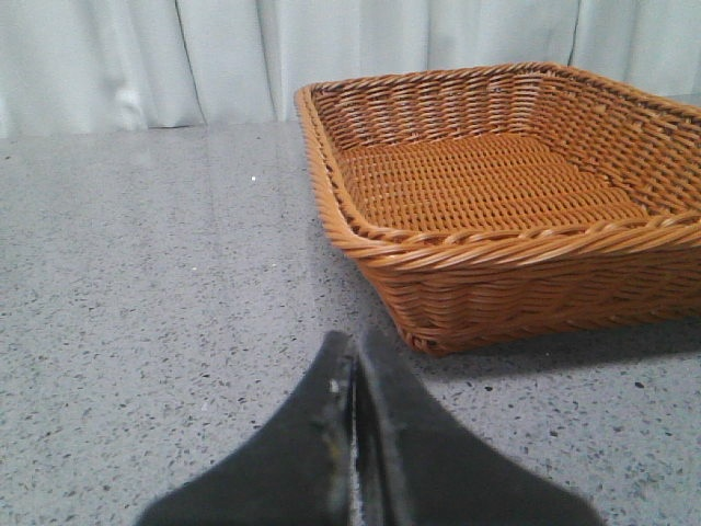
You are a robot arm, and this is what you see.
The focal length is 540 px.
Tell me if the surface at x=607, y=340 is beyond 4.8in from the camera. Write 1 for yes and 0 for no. 1
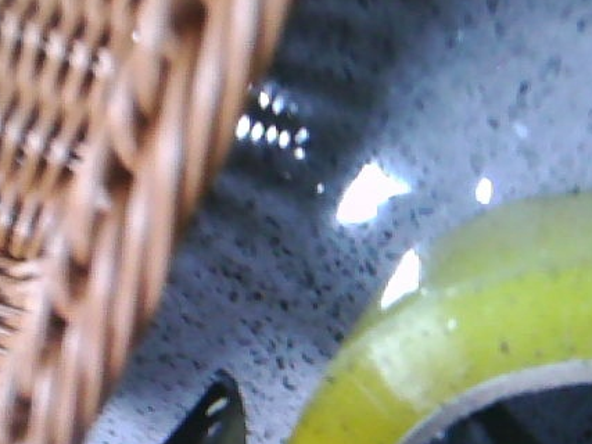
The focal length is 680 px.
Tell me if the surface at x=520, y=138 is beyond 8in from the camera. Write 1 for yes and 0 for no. 0
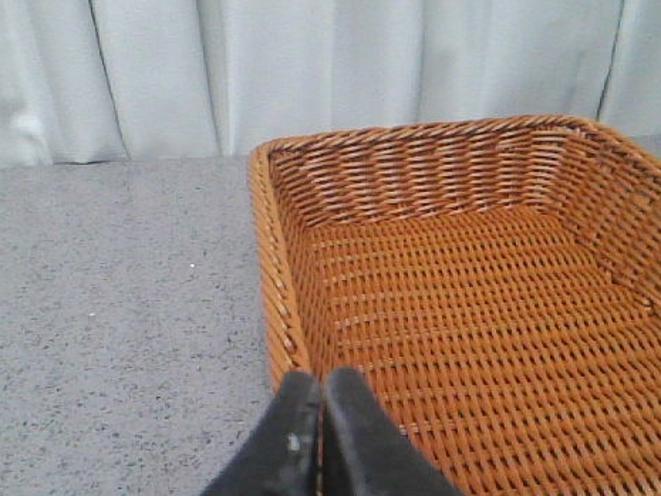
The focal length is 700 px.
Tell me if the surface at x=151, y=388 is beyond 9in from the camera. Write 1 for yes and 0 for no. 1
